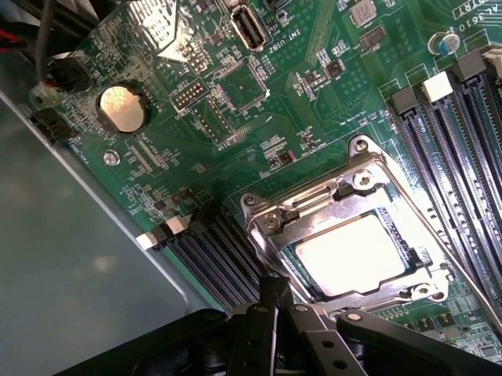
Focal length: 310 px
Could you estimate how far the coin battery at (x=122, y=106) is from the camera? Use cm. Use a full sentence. From where the picture was taken, the coin battery at (x=122, y=106) is about 13.2 centimeters away.
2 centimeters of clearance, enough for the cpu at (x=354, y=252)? No.
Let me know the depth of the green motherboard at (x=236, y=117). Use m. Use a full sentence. In this image, the depth of the green motherboard at (x=236, y=117) is roughly 0.132 meters.
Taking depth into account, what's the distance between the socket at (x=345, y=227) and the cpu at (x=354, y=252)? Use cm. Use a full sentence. The real-world distance between the socket at (x=345, y=227) and the cpu at (x=354, y=252) is approximately 1.5 centimeters.
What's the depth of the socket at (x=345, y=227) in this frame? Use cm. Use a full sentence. The range from the camera to the socket at (x=345, y=227) is 14.0 centimeters.
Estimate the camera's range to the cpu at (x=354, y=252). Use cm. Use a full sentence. The distance between the lens and the cpu at (x=354, y=252) is 14.5 centimeters.
